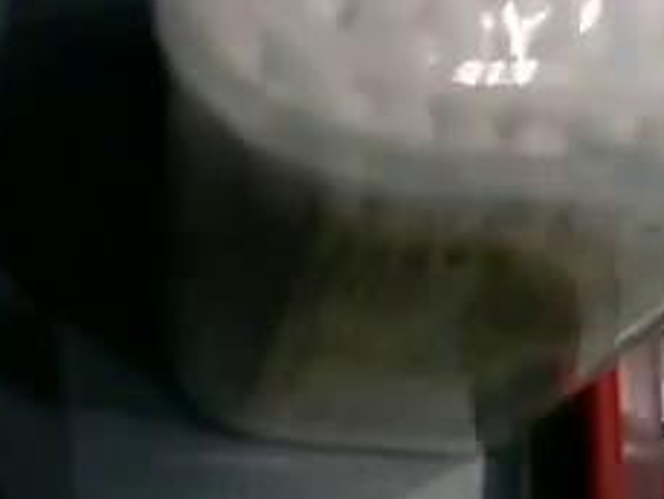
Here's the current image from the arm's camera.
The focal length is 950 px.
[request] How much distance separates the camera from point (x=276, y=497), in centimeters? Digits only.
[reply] 13.2
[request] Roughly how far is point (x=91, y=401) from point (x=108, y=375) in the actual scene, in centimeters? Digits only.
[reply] 0.4
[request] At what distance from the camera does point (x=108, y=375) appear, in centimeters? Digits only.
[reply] 13.6
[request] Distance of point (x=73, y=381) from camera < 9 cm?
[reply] No.
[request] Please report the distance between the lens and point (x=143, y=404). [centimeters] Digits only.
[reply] 13.5
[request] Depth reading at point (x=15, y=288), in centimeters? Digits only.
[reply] 13.9
